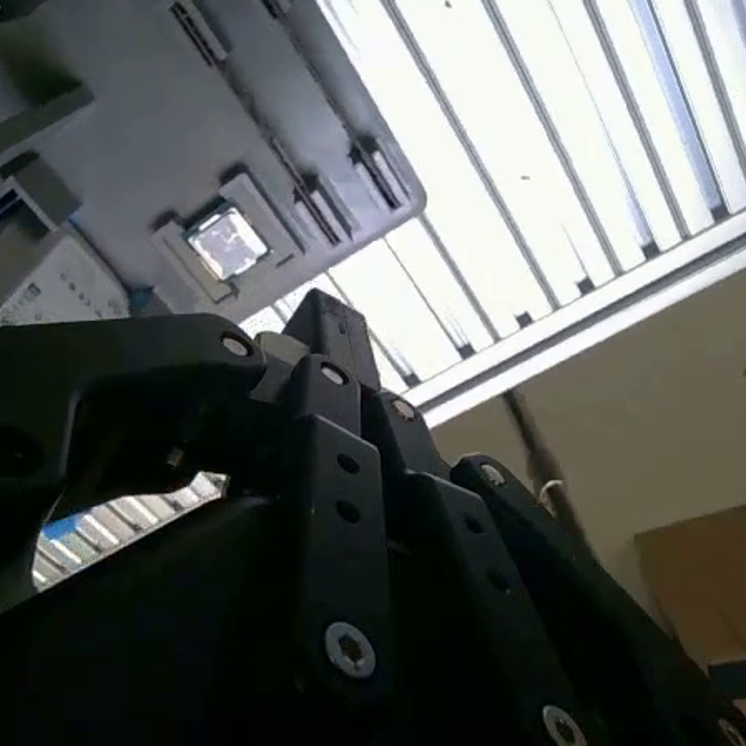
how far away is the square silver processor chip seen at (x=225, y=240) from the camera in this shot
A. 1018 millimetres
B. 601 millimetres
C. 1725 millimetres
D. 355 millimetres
D
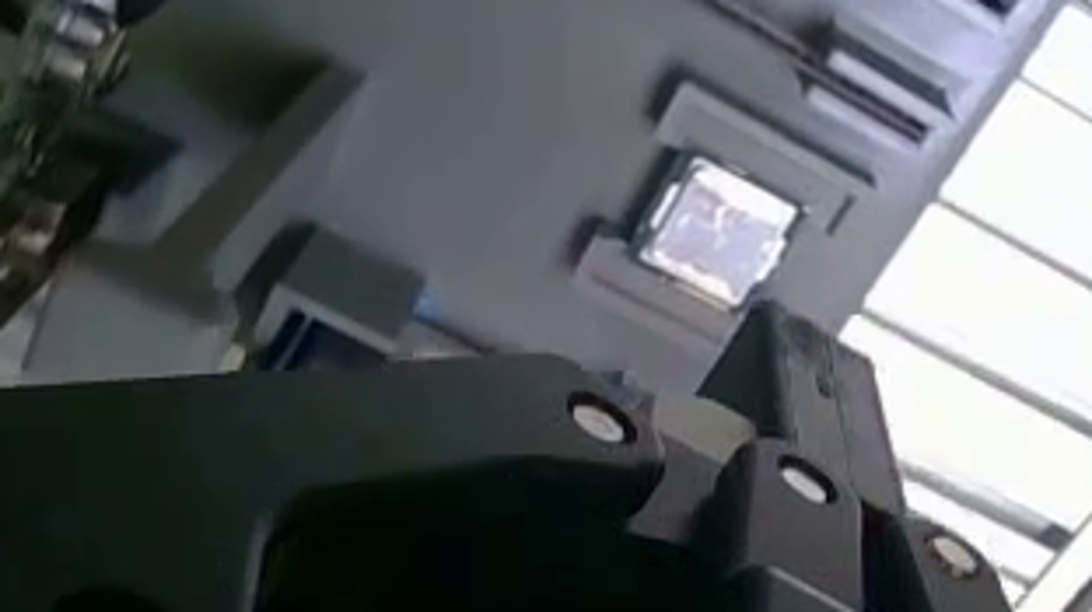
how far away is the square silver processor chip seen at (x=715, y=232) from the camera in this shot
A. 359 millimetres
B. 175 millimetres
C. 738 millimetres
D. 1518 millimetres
A
